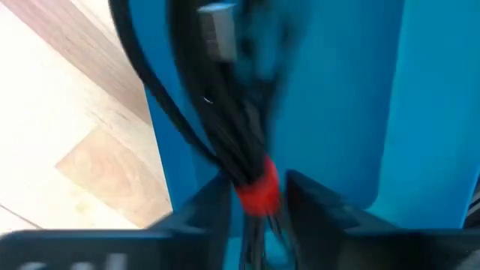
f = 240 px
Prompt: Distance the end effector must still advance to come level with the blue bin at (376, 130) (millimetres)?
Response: ~106 mm.

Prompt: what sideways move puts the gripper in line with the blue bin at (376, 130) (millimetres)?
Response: 111 mm to the right.

